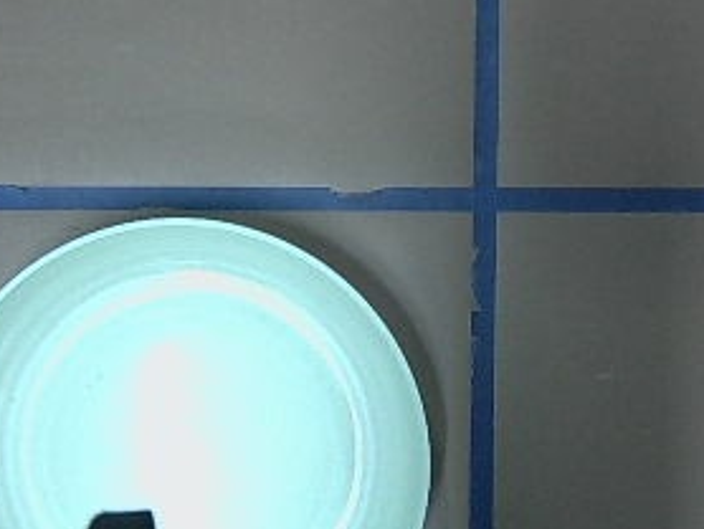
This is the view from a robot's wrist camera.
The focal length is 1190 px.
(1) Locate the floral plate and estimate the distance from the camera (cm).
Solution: No floral plate in view
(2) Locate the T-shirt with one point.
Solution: No T-shirt in view
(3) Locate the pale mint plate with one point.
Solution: (181, 461)
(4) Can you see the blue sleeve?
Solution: Nope
